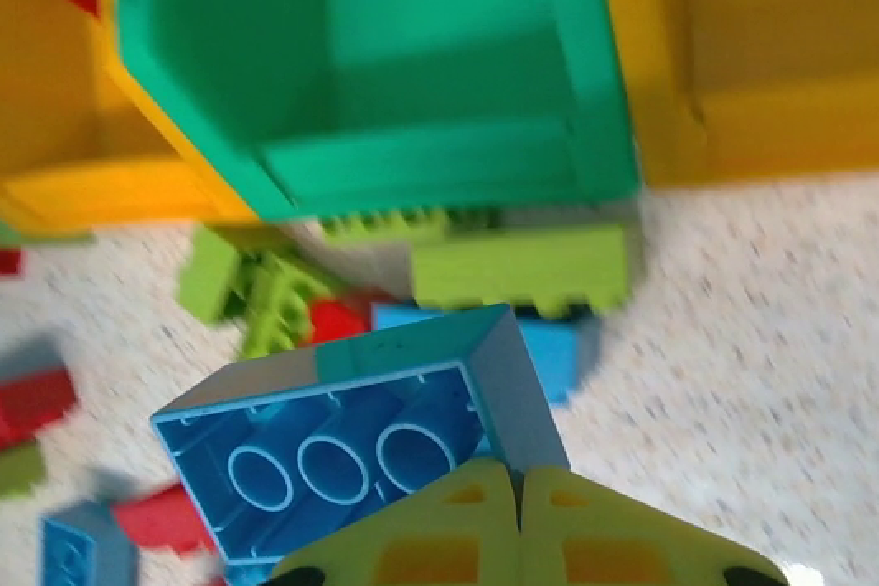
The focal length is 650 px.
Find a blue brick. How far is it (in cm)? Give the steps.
Pixel: (299, 441)
Endpoints: (185, 484), (533, 371)
Span in pixels = sqrt((533 - 185)**2 + (484 - 371)**2) = 366 px
Actual span ~ 6.2 cm
Depth = focal length * actual span / span in pixels = 650 * 6.2 / 366 = 11.0 cm
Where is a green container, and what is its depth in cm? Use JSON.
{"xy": [375, 32], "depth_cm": 21.9}
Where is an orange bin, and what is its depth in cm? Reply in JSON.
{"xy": [823, 12], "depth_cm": 17.5}
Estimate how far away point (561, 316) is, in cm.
18.6
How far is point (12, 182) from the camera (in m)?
0.224
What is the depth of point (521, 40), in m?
0.203
